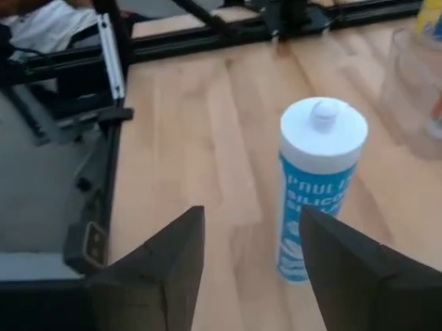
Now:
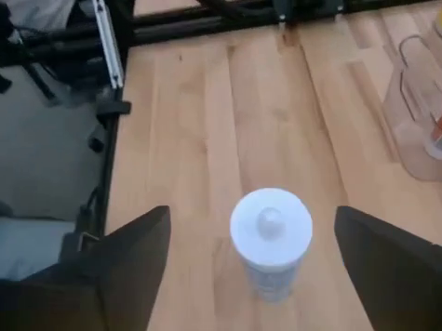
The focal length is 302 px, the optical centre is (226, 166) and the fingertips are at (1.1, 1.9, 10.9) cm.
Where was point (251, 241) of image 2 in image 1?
[305, 135]
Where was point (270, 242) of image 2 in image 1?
[325, 135]
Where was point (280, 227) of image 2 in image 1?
[333, 122]
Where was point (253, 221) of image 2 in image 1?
[305, 117]
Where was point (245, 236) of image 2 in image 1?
[297, 132]
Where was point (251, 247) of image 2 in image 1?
[305, 140]
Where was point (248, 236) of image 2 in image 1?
[301, 131]
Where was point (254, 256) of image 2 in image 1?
[309, 147]
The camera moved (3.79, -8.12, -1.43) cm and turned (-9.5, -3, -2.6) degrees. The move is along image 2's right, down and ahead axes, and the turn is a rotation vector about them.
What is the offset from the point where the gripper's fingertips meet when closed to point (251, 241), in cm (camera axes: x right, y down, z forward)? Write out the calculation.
Match in image 1: (305, 135)
Lens distortion: small
With the camera's turn undone = (305, 135) rotated by (9.5, 3, 2.6) degrees = (327, 86)
Shift in y = 86 − 241 = -155 px
Pixels from centre = 86 − 166 = -80 px
Depth = (focal length × move down − pixels from centre × move ahead) / shift = (302 × (-8.12) − (-80) × (-1.43)) / (-155) = (-2452.24 − 114.4) / (-155) = -2566.64 / (-155) = 16.6 cm
Right of the camera = (x − centre x) × depth / focal length = (251 − 226) × 16.6 / 302 = 1.4 cm
Down from the camera = (y − centre y) × depth / focal length = (241 − 166) × 16.6 / 302 = 4.1 cm
Offset = (right, down, depth) − fingertips = (1.4, 4.1, 16.6) − (1.1, 1.9, 10.9) = (0.3, 2.2, 5.7) cm
Is that point where the fingertips would close? no
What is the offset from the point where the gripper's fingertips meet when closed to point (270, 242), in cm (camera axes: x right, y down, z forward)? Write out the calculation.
Match in image 1: (325, 135)
Lens distortion: small
With the camera's turn undone = (325, 135) rotated by (9.5, 3, 2.6) degrees = (349, 87)
Shift in y = 87 − 242 = -155 px
Pixels from centre = 87 − 166 = -79 px
Depth = (focal length × move down − pixels from centre × move ahead) / shift = (302 × (-8.12) − (-79) × (-1.43)) / (-155) = (-2452.24 − 112.97) / (-155) = -2565.21 / (-155) = 16.5 cm
Right of the camera = (x − centre x) × depth / focal length = (270 − 226) × 16.5 / 302 = 2.4 cm
Down from the camera = (y − centre y) × depth / focal length = (242 − 166) × 16.5 / 302 = 4.2 cm
Offset = (right, down, depth) − fingertips = (2.4, 4.2, 16.5) − (1.1, 1.9, 10.9) = (1.3, 2.3, 5.6) cm
Is that point where the fingertips would close? no
